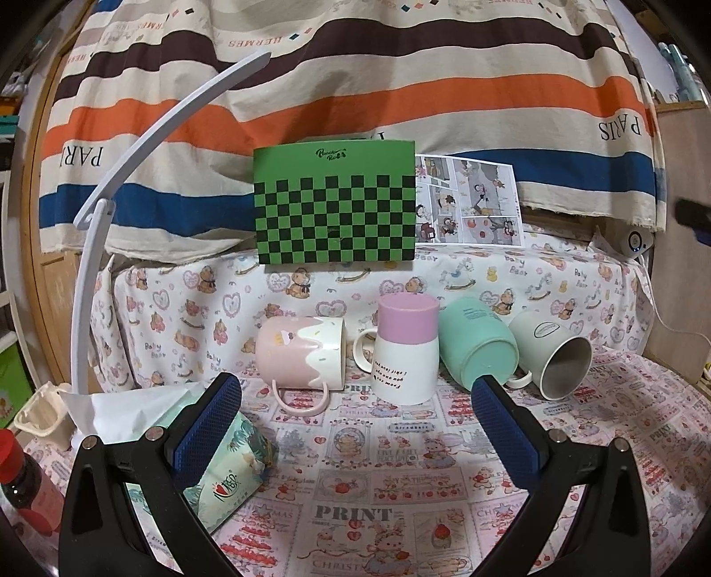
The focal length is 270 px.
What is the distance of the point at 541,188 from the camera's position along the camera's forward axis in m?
0.368

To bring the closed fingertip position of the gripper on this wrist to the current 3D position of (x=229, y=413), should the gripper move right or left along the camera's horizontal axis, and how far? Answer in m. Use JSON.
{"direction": "left", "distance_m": 0.048}

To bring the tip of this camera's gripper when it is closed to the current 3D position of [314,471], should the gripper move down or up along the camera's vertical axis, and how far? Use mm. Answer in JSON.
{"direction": "down", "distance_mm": 108}

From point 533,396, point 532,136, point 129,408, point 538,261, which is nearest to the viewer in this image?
point 129,408

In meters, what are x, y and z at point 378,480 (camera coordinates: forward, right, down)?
(0.179, 0.020, 0.144)

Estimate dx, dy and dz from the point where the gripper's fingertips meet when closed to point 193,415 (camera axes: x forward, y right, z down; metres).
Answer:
(-0.058, -0.052, 0.005)

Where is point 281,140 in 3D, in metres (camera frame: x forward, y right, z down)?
(0.317, -0.097, -0.211)

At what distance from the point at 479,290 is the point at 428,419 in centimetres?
17.1

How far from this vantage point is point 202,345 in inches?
13.72

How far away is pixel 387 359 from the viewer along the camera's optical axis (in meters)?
0.271

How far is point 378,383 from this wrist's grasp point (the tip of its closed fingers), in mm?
167

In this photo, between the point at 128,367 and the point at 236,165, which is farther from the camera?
the point at 128,367

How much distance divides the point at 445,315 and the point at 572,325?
247 millimetres

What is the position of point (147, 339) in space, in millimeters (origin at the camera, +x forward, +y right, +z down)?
(336, -323, 67)

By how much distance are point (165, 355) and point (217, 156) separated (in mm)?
314

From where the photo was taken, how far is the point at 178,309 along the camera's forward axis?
0.335 m

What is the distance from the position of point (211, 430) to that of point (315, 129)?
38.7 centimetres

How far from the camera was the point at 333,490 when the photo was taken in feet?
0.559

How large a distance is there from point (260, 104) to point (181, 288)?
27.6cm

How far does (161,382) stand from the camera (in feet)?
1.126

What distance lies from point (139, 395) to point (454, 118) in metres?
0.552

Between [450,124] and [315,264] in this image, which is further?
[450,124]

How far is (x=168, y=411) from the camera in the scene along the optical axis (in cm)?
15.5

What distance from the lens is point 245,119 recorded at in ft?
0.998

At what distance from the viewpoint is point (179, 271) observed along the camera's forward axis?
0.321 meters

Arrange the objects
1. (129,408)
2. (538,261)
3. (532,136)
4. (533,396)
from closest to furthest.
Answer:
(129,408)
(533,396)
(538,261)
(532,136)
